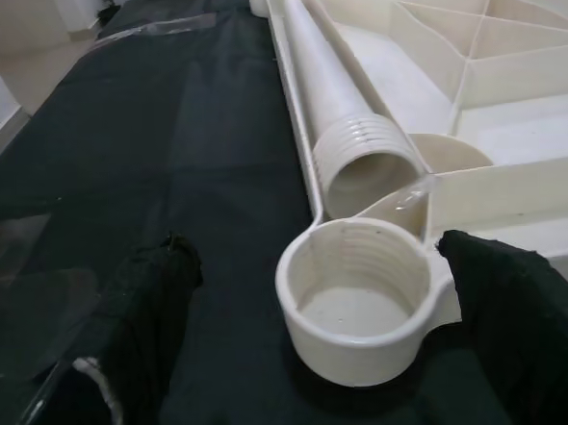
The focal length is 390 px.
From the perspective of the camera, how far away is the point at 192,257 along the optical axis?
98 mm

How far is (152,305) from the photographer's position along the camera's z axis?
7.4 centimetres

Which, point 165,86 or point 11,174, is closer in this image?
point 11,174

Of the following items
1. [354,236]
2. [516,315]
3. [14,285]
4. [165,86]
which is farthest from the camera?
[165,86]

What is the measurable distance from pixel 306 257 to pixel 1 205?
252mm

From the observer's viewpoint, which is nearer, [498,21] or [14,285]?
[14,285]

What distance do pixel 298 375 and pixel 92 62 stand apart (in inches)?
18.51

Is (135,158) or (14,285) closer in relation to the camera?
(14,285)

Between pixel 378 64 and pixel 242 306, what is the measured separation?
0.273 meters

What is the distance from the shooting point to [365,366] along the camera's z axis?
14.2cm

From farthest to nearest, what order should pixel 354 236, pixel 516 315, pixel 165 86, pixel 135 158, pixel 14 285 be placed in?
pixel 165 86
pixel 135 158
pixel 14 285
pixel 354 236
pixel 516 315

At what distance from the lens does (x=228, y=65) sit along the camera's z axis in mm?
422

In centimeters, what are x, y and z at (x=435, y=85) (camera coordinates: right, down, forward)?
(12.4, -10.4, 31.7)

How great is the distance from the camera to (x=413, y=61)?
355 mm

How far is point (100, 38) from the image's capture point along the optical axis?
0.551 m

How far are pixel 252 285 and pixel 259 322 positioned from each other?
0.023 meters

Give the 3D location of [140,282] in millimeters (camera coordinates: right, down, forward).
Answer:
(-27, 13, 74)

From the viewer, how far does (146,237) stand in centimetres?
24.4

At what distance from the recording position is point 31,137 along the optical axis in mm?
367

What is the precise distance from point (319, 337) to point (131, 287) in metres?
0.082

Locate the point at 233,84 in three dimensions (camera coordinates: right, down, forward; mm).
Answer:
(-49, -126, 387)

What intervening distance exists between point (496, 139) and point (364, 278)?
0.492 feet

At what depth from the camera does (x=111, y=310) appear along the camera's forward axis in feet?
0.218
